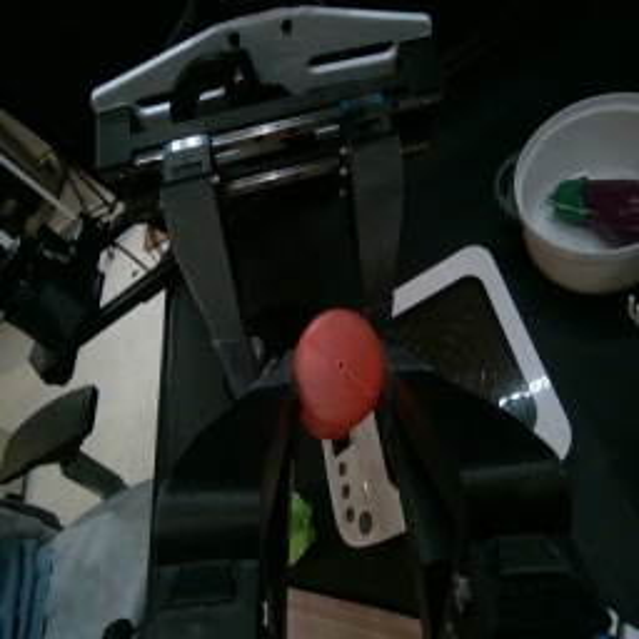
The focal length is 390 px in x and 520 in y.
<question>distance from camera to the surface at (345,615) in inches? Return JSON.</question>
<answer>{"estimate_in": 10.3}</answer>
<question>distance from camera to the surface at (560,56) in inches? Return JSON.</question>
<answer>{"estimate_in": 14.9}</answer>
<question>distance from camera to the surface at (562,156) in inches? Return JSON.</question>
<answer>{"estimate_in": 11.8}</answer>
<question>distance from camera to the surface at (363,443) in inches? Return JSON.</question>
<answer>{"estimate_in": 11.8}</answer>
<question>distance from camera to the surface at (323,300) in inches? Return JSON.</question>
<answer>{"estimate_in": 15.4}</answer>
